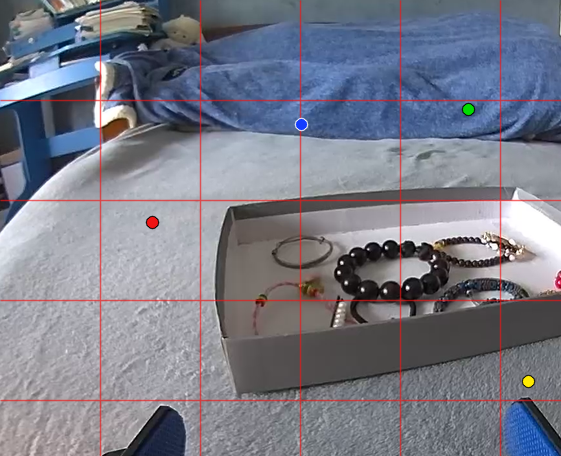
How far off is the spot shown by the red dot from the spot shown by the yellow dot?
That's roughly 39.0 cm.
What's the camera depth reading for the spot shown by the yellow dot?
Around 17.1 cm.
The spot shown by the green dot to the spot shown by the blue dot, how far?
Close to 42.0 cm.
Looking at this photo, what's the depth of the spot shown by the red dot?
Approximately 43.3 cm.
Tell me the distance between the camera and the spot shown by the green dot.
Estimated at 89.8 cm.
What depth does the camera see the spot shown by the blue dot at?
About 95.3 cm from the camera.
